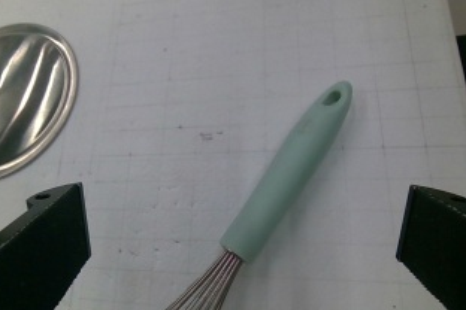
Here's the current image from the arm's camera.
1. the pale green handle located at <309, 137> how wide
2.2 cm
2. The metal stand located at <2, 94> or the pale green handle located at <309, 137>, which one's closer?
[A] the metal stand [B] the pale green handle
B
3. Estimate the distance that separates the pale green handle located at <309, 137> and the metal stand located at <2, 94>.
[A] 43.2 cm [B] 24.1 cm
B
